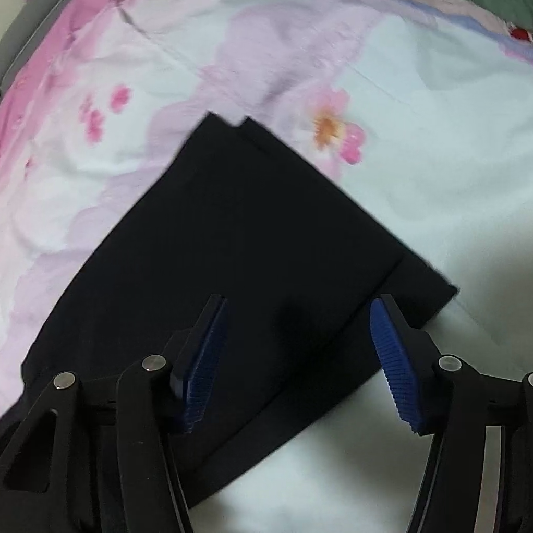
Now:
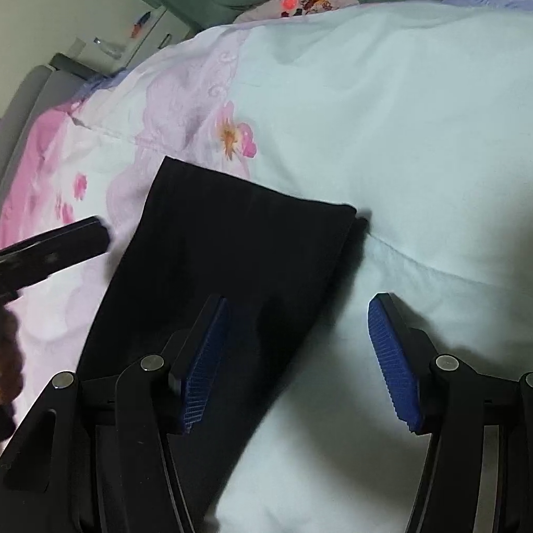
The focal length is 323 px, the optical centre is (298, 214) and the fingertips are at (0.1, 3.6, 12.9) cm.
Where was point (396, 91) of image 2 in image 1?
out of view
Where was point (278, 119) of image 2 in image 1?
[402, 145]
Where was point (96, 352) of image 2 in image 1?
[88, 290]
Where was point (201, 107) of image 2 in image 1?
[297, 72]
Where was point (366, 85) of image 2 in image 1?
[510, 162]
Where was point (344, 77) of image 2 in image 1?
[490, 142]
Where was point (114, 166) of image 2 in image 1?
[169, 93]
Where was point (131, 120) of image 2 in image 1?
[202, 49]
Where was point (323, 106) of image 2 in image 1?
[459, 162]
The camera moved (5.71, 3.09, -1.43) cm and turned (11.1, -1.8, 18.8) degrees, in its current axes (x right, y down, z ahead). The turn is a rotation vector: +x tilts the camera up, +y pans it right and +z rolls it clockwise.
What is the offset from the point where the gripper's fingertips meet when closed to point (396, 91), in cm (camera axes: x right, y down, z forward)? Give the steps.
Same point in image 1: out of view, so can't triangulate
Estimated depth: about 12.2 cm
Right of the camera: about 4.0 cm
Down from the camera: about -5.1 cm
Offset = (right, down, depth) - fingertips = (4.0, -5.1, 12.2) - (0.1, 3.6, 12.9) = (3.9, -8.7, -0.7) cm
Between the fingers? no
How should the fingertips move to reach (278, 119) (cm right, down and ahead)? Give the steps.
Same point in image 1: (402, 145)
Lens distortion: small
Without the rotation = (402, 145) rotated by (-11.1, 1.8, -18.8) degrees = (392, 177)
Disparity in x = 392 - 278 = 114 px
Pixels from centre = 392 - 298 = 94 px
Depth = (focal length * move right - pixels from centre * move ahead) / disparity = (323 * 5.71 - 94 * (-1.43)) / 114 = (1844.33 - (-134.42)) / 114 = 1978.75 / 114 = 17.4 cm
Right of the camera = (x - centre x) * depth / focal length = (278 - 298) * 17.4 / 323 = -1.1 cm
Down from the camera = (y - centre y) * depth / focal length = (119 - 214) * 17.4 / 323 = -5.1 cm
Offset = (right, down, depth) - fingertips = (-1.1, -5.1, 17.4) - (0.1, 3.6, 12.9) = (-1.2, -8.7, 4.5) cm
Between the fingers? no
